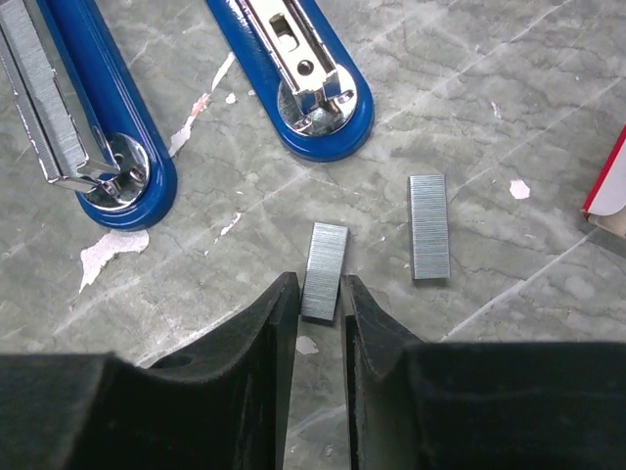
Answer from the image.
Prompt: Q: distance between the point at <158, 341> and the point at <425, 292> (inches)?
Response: Roughly 4 inches.

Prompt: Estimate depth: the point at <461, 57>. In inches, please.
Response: Roughly 6 inches.

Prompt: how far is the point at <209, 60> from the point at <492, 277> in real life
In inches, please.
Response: Roughly 5 inches.

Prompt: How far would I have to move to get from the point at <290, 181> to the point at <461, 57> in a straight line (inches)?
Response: Roughly 3 inches.

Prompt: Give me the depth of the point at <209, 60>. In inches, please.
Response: Roughly 6 inches.

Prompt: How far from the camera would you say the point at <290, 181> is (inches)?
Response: Roughly 6 inches.

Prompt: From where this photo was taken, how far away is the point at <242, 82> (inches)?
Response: Roughly 6 inches.

